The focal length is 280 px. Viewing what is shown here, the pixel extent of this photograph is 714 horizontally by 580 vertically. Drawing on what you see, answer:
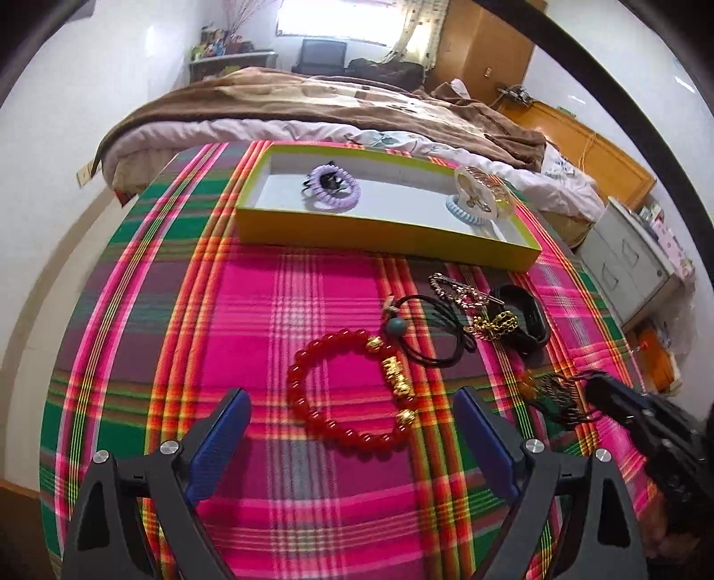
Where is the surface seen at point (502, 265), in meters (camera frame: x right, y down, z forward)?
(0.144, -0.046, 0.237)

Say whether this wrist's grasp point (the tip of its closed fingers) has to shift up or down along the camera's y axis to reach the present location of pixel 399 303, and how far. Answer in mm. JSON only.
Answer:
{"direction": "up", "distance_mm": 41}

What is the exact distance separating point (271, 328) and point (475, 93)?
2398 millimetres

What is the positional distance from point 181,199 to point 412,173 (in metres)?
0.268

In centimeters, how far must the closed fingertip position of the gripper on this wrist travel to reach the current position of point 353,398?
1.8

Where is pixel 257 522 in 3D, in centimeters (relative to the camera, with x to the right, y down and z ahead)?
(-4.5, 9.9, 9.5)

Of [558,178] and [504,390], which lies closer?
[504,390]

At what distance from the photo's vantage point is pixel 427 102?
1419 millimetres

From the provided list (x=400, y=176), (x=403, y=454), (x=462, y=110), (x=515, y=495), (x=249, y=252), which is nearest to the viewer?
(x=515, y=495)

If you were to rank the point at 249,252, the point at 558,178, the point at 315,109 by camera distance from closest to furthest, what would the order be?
1. the point at 249,252
2. the point at 315,109
3. the point at 558,178

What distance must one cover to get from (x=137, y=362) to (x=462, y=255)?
26.1 centimetres

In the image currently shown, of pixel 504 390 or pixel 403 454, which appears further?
pixel 504 390

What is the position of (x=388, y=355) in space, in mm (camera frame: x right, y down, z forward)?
(21, 26, 161)

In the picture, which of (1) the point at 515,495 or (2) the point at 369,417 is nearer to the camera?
(1) the point at 515,495

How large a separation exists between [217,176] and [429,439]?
13.07 inches

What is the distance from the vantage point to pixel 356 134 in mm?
579

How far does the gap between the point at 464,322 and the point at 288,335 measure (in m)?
0.126

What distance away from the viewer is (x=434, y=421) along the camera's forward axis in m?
0.143

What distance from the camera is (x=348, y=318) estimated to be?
6.93 inches

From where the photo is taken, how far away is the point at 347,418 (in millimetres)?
137

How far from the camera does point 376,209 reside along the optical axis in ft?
0.847

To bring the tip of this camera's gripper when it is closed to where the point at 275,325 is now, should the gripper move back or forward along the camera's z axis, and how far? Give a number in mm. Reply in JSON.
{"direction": "forward", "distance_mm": 32}

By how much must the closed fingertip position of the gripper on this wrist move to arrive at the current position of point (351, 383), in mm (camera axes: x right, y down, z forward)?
(-1, 5, 19)

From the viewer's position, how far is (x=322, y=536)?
0.316 ft

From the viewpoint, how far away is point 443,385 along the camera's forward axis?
158 millimetres

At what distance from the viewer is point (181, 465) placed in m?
0.061

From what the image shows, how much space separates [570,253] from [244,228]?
1.434 feet
